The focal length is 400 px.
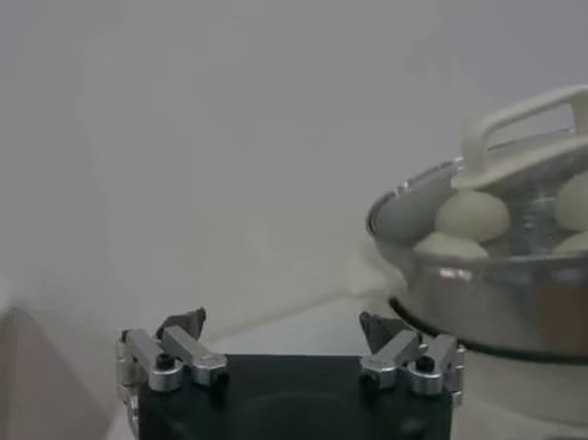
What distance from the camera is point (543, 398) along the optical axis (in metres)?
0.264

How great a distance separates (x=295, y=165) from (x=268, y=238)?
0.136m

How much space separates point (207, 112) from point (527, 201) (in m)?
0.469

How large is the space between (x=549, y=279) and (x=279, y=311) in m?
0.548

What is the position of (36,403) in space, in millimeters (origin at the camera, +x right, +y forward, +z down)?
(-503, 730, 359)

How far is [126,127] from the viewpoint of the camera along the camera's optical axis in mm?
633

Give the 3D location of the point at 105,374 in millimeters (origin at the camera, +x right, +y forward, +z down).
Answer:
(-362, 729, 298)

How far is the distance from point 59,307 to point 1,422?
0.283 m

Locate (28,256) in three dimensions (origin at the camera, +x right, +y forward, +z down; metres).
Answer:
(-0.473, 0.666, 0.065)

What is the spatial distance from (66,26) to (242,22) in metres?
0.275

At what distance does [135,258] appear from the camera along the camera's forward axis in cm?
68.4

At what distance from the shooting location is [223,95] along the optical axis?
25.02 inches

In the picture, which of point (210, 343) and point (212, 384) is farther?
point (210, 343)

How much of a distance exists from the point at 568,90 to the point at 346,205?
0.405m

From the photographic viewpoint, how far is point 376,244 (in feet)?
1.092

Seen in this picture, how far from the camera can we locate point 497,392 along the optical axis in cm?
28.8

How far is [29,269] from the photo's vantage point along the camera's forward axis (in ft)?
2.200

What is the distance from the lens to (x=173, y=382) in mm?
144

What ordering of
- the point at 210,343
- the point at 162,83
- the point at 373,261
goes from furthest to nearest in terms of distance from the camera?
the point at 210,343
the point at 162,83
the point at 373,261

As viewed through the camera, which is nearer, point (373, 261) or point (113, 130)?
point (373, 261)

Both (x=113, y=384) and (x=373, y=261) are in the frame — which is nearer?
(x=373, y=261)

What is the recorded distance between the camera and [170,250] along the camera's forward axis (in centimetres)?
68.6

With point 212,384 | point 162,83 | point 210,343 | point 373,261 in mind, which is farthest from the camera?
point 210,343
